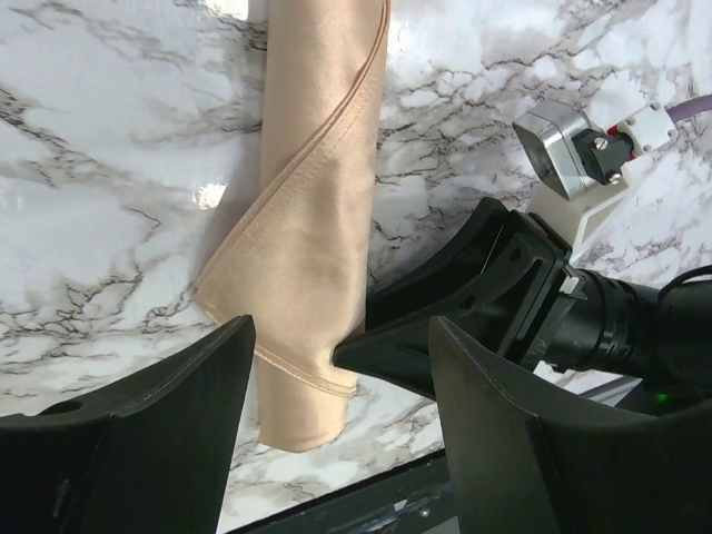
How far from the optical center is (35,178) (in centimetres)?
16.5

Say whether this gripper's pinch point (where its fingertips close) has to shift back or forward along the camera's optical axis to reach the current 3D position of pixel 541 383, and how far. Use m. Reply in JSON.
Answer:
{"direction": "back", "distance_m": 0.060}

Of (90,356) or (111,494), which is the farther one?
(90,356)

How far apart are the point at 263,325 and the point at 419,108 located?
5.66 inches

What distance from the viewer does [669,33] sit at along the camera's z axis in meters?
0.314

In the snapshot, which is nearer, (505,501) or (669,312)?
(505,501)

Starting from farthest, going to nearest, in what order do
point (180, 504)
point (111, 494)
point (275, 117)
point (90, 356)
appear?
point (90, 356) > point (275, 117) > point (180, 504) > point (111, 494)

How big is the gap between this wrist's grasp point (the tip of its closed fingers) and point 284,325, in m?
0.084

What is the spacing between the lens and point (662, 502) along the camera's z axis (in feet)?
0.135

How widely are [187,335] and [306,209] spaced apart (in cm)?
9.6

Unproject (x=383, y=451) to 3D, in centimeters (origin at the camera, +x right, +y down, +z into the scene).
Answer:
(2.1, 15.7, 38.1)

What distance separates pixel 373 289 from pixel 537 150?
126 millimetres

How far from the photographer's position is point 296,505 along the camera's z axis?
0.358m

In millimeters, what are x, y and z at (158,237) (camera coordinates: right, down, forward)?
(-92, -16, 199)

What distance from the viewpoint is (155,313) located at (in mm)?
215

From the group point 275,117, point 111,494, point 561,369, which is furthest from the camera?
point 561,369

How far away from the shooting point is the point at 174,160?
0.187m

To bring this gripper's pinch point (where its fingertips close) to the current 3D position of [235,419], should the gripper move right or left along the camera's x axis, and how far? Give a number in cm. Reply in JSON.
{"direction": "left", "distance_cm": 3.0}

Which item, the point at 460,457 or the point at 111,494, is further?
the point at 460,457

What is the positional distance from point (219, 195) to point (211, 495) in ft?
0.448

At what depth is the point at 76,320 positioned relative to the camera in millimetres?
198

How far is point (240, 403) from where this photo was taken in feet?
0.437

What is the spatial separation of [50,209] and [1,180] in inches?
0.71

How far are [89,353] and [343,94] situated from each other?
170 millimetres

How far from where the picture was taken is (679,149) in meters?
0.398

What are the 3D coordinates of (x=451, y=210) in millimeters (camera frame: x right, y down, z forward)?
(60, -40, 286)

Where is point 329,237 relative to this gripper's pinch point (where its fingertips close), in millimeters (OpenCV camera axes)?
(-8, -35, 60)
